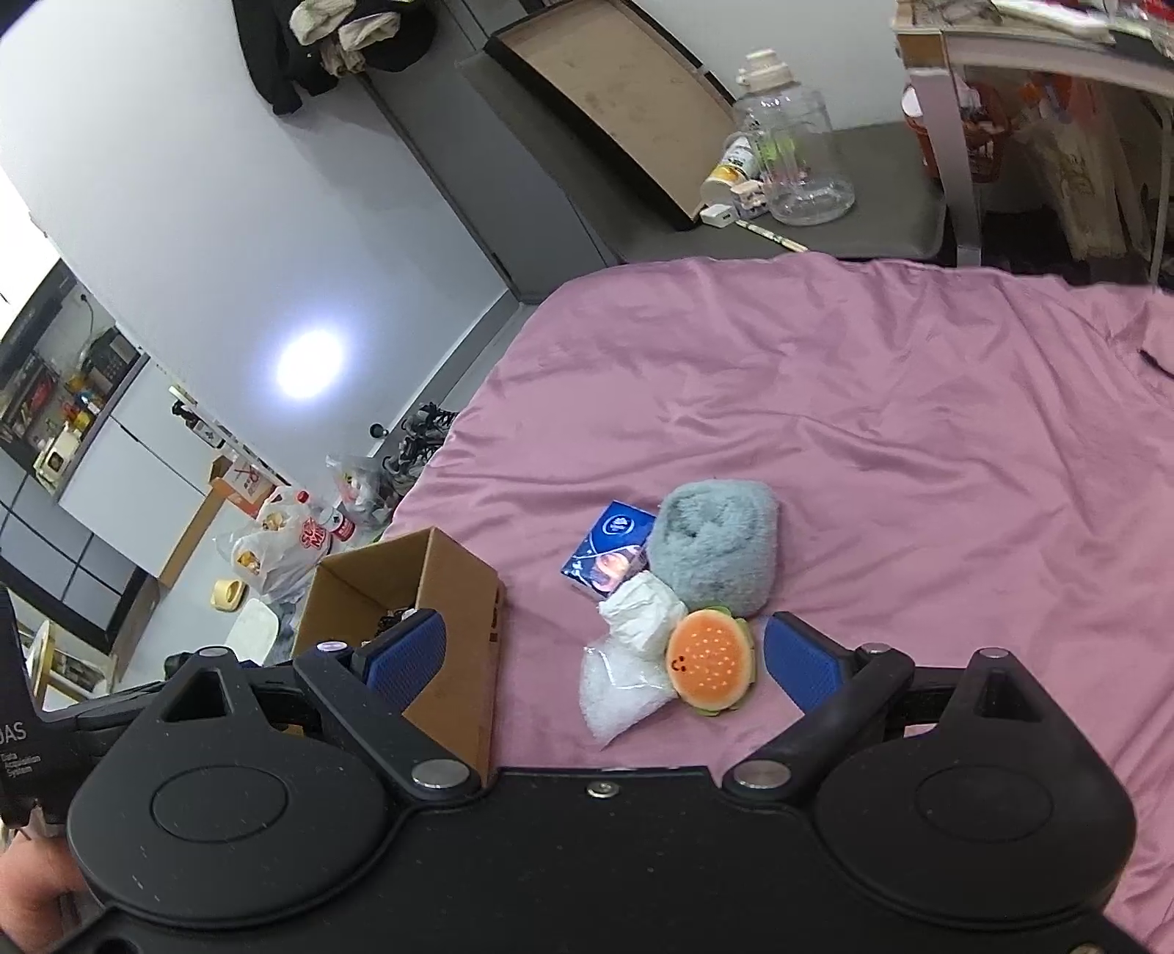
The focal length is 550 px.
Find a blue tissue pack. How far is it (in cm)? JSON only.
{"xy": [610, 547], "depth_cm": 39.6}
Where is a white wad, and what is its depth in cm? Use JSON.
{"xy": [643, 613], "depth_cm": 30.8}
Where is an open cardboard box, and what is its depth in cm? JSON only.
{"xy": [456, 588], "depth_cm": 38.2}
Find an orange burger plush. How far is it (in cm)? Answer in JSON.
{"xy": [709, 661], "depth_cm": 29.1}
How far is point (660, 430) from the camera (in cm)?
46.9
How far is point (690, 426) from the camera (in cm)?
45.2
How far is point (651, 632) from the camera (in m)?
0.303
